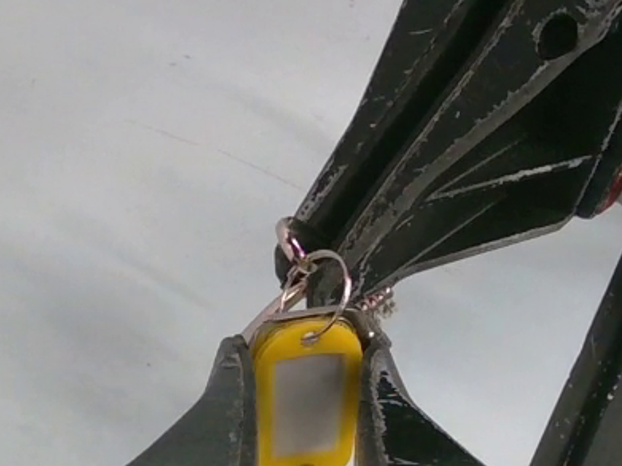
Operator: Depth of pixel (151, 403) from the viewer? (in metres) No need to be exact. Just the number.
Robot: 0.41
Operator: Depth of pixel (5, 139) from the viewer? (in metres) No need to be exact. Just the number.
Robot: 0.48
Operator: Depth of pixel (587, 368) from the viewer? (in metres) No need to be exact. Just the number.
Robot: 0.45
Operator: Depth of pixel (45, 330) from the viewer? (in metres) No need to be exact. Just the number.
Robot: 0.43
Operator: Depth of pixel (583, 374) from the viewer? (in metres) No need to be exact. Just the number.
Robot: 0.44
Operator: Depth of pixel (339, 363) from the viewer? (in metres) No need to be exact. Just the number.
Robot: 0.13
